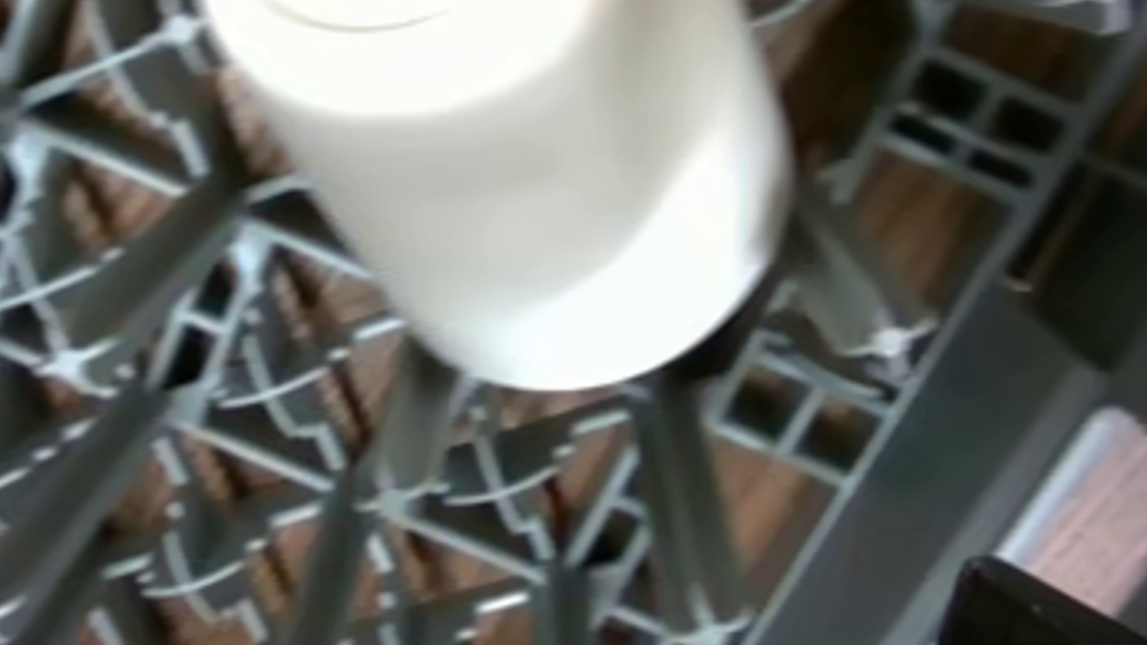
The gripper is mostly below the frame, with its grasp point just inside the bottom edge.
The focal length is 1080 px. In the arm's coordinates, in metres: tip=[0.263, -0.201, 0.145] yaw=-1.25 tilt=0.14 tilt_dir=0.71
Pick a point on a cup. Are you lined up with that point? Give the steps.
Cup: pixel (500, 47)
Going straight down, the gripper lands at: (479, 187)
Offset right in the image ≈ 0.004 m
Offset up in the image ≈ 0.044 m
Image right, in the arm's axes = (cos(yaw), sin(yaw)) = (cos(-1.25), sin(-1.25)) = (0.315, -0.949)
Image up, in the arm's axes = (-sin(yaw), cos(yaw)) = (0.949, 0.315)
Move = offset right × image right + offset up × image up = 0.004 × (0.315, -0.949) + 0.044 × (0.949, 0.315) = (0.043, 0.010) m
Target = tip + move = (0.263, -0.201) + (0.043, 0.010) = (0.306, -0.191) m
Length of the move = √(0.043² + 0.010²) = 0.044 m
Lined up (within 0.02 m)? 0.044 ≥ 0.02, so no
